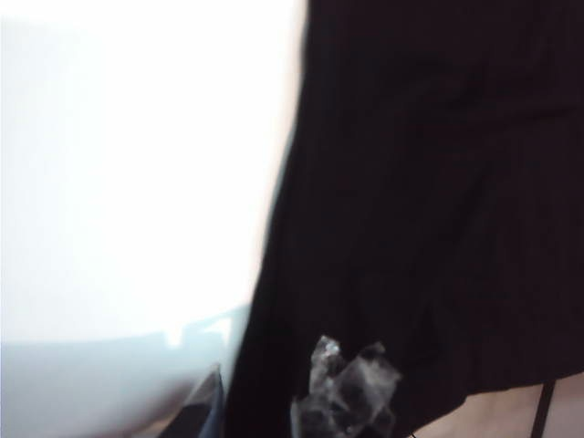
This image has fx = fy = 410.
The arm's lateral step to align the jaws with the black fabric near x=426, y=230 is 6 cm to the right.
